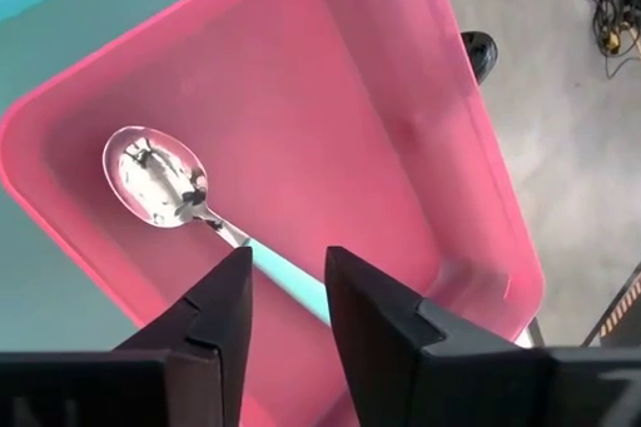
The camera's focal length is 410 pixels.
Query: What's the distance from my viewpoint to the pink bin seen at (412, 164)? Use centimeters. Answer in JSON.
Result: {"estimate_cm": 27.0}
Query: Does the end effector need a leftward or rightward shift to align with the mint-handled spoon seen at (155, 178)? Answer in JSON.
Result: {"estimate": "left"}
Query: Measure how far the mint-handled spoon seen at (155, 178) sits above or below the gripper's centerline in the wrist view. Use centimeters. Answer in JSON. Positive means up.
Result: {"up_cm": 0.3}
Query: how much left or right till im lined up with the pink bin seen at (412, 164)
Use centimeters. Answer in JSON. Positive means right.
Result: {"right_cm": 8.9}
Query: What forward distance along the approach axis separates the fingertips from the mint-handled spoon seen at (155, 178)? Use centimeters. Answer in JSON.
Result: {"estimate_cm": 7.6}
